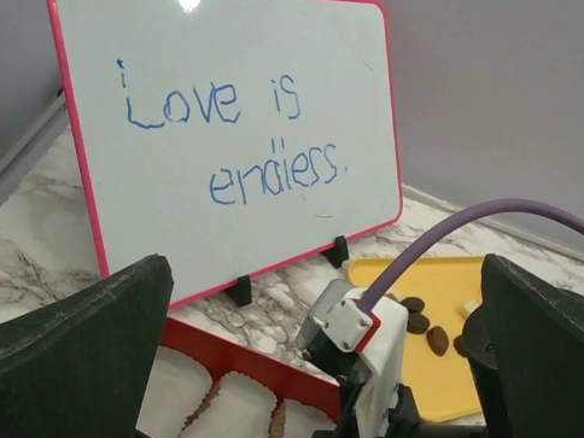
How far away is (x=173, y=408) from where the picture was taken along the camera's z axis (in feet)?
1.489

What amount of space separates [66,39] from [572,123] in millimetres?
691

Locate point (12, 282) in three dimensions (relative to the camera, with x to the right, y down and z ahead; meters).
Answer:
(-0.249, 0.057, 0.500)

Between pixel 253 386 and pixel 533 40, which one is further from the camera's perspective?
pixel 533 40

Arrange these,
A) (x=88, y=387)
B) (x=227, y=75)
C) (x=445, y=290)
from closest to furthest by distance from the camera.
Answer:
(x=88, y=387) → (x=227, y=75) → (x=445, y=290)

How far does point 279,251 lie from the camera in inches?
23.26

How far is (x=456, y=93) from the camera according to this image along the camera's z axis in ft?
2.451

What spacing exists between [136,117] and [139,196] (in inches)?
2.73

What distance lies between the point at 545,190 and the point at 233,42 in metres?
0.595

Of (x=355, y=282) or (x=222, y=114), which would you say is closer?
(x=222, y=114)

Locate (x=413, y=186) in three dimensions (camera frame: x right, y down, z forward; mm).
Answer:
(206, -55, 868)

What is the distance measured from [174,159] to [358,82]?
0.891 feet

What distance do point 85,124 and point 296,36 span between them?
0.255 m

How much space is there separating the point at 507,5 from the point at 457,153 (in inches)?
9.51

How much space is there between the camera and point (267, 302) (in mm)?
584

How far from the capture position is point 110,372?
116 millimetres

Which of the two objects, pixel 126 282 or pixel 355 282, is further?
pixel 355 282

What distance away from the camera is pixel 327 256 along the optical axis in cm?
66.2

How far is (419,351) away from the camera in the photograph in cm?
60.8

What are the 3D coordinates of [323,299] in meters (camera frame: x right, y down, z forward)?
(0.016, 0.040, 0.260)

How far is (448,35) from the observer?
692 mm

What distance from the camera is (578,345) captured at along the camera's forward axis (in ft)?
0.276

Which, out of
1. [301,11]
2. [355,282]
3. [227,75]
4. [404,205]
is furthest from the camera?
[404,205]
